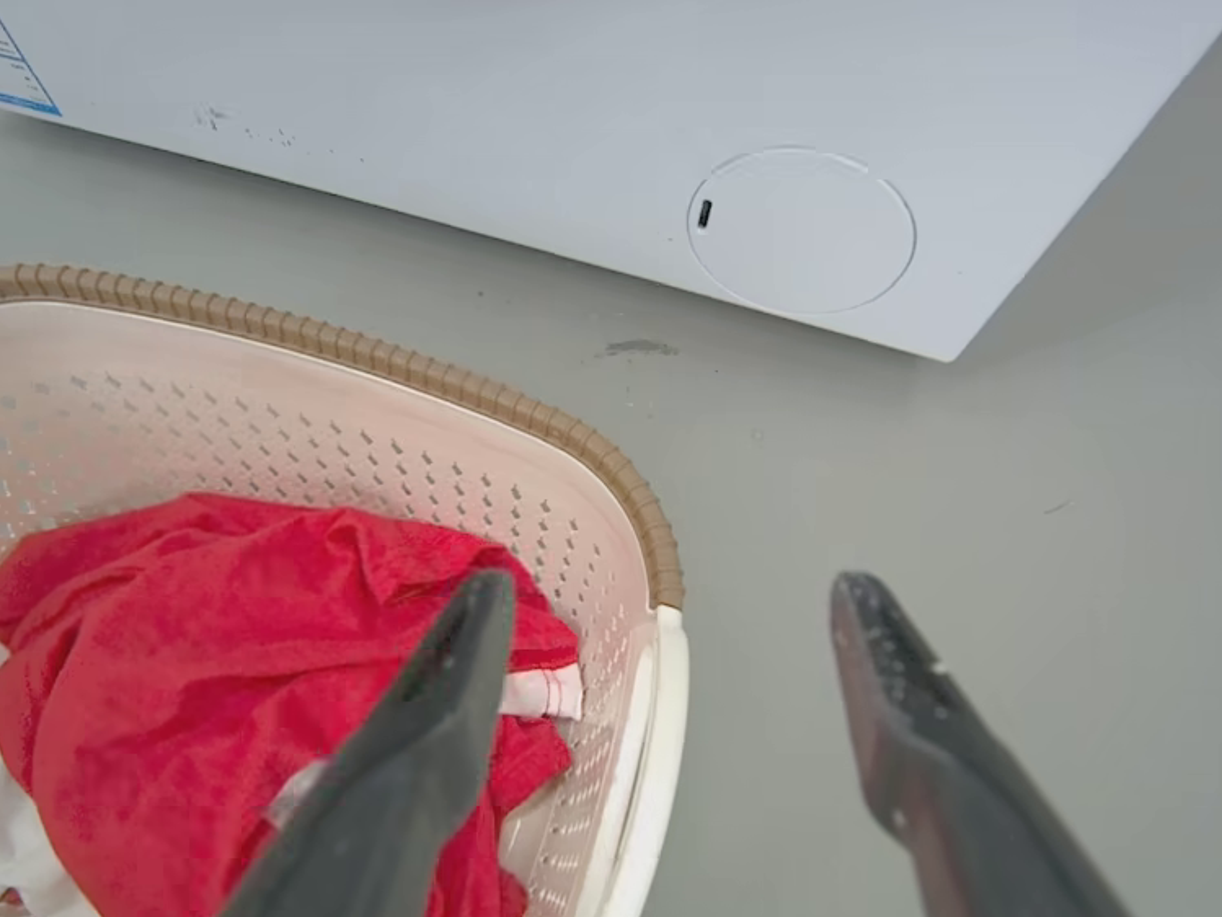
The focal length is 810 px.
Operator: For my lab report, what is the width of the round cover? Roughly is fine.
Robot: ~12 cm.
